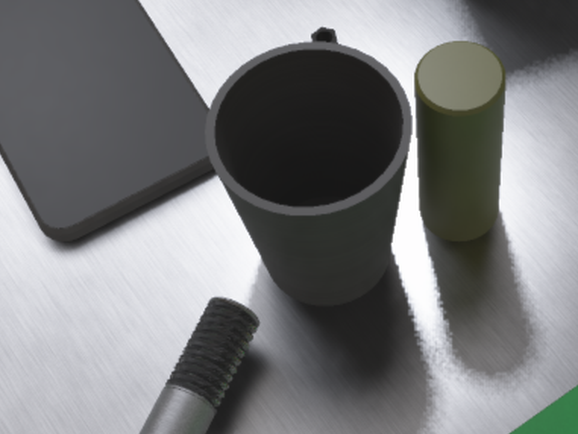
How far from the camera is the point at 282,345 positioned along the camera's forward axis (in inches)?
20.10

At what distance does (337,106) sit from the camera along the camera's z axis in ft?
1.619

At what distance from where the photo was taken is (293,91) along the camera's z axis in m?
0.488

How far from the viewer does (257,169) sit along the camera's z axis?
503 mm

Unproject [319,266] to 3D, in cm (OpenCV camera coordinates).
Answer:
(1.0, 1.6, 48.1)

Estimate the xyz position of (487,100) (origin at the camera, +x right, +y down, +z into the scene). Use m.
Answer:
(0.062, -0.036, 0.454)

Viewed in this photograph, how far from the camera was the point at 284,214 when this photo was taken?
44.3 cm

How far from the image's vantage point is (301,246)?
466 mm

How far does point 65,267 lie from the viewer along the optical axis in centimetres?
53.5

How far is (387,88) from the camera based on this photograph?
467 millimetres

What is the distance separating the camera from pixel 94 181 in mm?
542
